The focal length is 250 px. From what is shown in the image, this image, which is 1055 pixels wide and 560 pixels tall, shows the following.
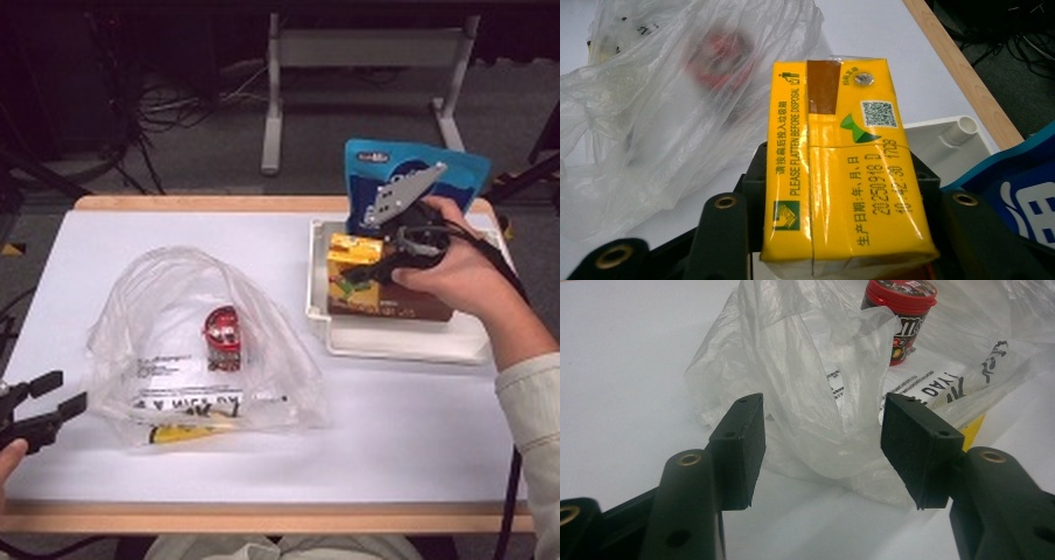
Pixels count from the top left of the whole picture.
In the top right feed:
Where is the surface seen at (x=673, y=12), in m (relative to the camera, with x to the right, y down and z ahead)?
(-0.173, -0.168, 0.327)

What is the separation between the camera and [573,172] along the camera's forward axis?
0.598ft

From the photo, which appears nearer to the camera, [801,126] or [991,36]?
[801,126]

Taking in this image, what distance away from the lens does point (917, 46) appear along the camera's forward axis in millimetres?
370

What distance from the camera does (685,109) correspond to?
192 mm

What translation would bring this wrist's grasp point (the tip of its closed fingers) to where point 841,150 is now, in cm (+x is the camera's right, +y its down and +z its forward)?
(0.2, -0.5, -3.5)

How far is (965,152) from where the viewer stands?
0.228 metres

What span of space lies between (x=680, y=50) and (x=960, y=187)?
22.3cm

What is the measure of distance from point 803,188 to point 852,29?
35.4 centimetres

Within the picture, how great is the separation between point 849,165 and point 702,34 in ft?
0.527

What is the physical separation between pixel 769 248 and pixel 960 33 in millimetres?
1725

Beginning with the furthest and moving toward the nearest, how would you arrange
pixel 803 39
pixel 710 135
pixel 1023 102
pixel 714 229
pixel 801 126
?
pixel 1023 102 → pixel 803 39 → pixel 710 135 → pixel 801 126 → pixel 714 229

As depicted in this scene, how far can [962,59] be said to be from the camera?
0.397 m

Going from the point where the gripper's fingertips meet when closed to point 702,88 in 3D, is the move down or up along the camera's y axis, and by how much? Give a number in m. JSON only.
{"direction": "up", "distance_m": 0.049}

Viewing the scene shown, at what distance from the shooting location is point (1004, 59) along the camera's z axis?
4.505 ft

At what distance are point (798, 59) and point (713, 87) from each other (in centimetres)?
7.9

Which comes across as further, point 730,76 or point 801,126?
point 730,76

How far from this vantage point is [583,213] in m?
0.190

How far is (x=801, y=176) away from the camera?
0.074 m

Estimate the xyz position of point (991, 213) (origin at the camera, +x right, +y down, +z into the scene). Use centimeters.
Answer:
(4.6, 1.8, 6.3)

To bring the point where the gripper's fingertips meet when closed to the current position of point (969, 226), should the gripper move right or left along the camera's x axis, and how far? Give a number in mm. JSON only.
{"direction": "right", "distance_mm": 29}

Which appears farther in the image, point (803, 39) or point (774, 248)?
point (803, 39)

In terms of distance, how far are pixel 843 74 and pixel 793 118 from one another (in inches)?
0.99

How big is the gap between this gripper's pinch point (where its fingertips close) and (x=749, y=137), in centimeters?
15.2

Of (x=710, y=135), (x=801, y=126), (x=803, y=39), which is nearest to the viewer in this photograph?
(x=801, y=126)

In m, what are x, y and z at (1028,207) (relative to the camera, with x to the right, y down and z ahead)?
(0.111, 0.033, 0.126)

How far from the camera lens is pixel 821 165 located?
0.075 m
